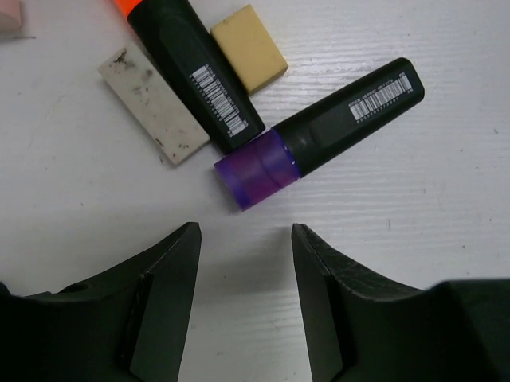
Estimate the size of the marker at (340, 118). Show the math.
True span ≈ 10.2 cm
Endpoints: (229, 188), (415, 72)
Span in the image = sqrt((415 - 229)^2 + (188 - 72)^2) = 219 px
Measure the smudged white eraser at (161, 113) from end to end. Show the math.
True span ≈ 5.3 cm
Endpoints: (115, 55), (193, 152)
Span in the image = sqrt((193 - 115)^2 + (152 - 55)^2) = 124 px
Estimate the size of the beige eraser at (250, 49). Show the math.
True span ≈ 3.3 cm
Endpoints: (229, 17), (270, 81)
Span in the image = sqrt((270 - 229)^2 + (81 - 17)^2) = 76 px
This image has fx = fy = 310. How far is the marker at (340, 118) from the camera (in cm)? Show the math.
Distance from the camera = focal length * true span / span in the image = 310 * 10.2 / 219 = 14.4 cm
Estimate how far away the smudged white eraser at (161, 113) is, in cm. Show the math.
Distance from the camera = focal length * true span / span in the image = 310 * 5.3 / 124 = 13.2 cm
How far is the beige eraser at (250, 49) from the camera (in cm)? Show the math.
Distance from the camera = focal length * true span / span in the image = 310 * 3.3 / 76 = 13.5 cm
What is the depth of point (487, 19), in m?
0.157
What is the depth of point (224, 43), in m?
0.136
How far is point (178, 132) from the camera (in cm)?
13.8
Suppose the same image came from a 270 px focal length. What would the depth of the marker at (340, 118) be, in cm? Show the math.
Distance from the camera = focal length * true span / span in the image = 270 * 10.2 / 219 = 12.6 cm
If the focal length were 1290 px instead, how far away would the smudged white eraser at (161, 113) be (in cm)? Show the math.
Distance from the camera = focal length * true span / span in the image = 1290 * 5.3 / 124 = 55.1 cm
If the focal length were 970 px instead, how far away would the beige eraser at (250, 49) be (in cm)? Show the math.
Distance from the camera = focal length * true span / span in the image = 970 * 3.3 / 76 = 42.1 cm
